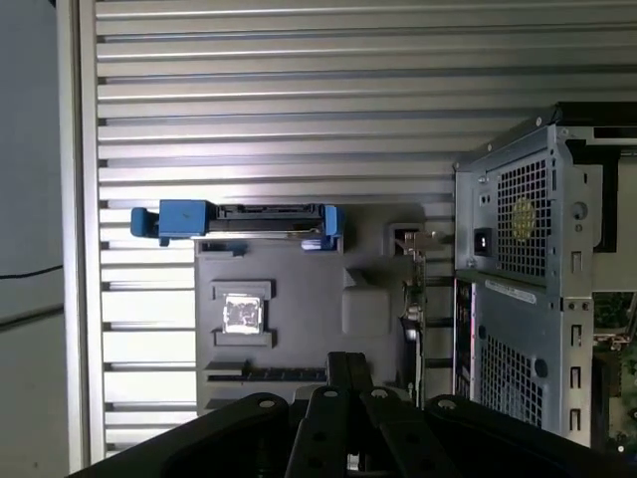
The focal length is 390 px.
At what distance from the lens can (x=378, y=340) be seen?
0.37 metres

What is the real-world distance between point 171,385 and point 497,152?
35.3 cm

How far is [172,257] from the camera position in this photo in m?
0.38

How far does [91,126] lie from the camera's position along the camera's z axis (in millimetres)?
377

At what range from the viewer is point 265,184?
37.5 cm

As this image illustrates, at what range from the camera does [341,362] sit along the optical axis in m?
0.15

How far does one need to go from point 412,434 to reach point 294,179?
1.012 ft

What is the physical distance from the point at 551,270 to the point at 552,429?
0.09m

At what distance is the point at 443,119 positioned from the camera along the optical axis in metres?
0.37

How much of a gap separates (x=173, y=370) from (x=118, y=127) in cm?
24.1

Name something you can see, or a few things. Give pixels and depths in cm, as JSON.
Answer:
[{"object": "holder", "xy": [300, 299], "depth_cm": 36.8}, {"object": "thin dark strip", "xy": [264, 373], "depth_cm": 36.1}]

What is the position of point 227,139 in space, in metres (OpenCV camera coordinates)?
(-0.088, -0.099, 0.376)

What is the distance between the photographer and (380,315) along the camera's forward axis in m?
0.23

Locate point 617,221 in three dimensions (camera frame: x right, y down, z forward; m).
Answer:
(0.165, -0.012, 0.215)

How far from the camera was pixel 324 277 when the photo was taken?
1.205 ft

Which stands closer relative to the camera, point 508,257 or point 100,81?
point 508,257

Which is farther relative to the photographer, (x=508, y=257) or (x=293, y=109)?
(x=293, y=109)
